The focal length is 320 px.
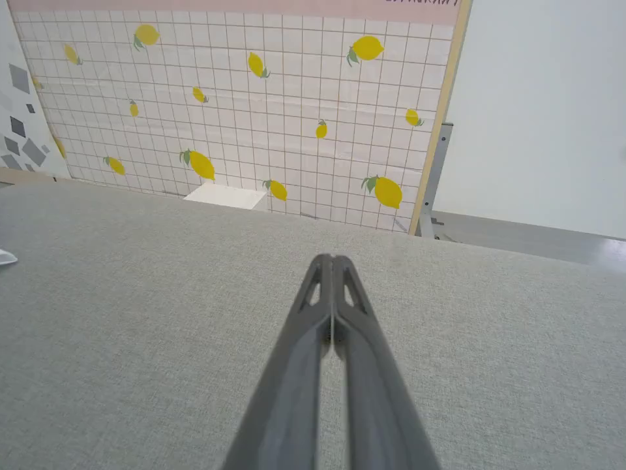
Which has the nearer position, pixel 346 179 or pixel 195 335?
pixel 195 335

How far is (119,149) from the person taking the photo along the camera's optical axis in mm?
1088

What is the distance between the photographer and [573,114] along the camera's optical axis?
86.1 centimetres

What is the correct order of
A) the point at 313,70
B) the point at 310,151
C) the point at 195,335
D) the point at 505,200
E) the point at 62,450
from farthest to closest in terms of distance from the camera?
the point at 505,200 → the point at 310,151 → the point at 313,70 → the point at 195,335 → the point at 62,450

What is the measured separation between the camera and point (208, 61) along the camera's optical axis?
2.812ft

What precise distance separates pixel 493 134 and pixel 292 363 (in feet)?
3.532

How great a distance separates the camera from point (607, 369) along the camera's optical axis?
0.264 m

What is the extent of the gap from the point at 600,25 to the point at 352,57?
0.635m

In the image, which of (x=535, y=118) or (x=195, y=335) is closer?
(x=195, y=335)

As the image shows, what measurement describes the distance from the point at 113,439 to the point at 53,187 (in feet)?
1.622

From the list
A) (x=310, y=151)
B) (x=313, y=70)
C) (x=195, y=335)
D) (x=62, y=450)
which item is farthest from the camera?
(x=310, y=151)

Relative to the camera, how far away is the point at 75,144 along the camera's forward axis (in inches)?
44.30

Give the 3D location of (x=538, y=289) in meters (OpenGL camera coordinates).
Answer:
(0.254, -0.061, -0.353)

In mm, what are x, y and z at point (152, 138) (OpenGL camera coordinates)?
(-512, 308, -1032)

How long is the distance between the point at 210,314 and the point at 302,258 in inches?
4.84

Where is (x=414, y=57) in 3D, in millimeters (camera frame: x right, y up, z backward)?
(236, 413, -734)

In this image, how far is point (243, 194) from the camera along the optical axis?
101.0 centimetres

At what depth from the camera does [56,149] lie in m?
1.158

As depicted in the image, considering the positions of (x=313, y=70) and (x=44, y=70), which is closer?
(x=313, y=70)

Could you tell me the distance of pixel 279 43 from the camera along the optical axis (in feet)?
2.599

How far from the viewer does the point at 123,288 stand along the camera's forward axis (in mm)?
320

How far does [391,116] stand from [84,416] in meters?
0.814

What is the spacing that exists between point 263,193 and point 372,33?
53.2 centimetres
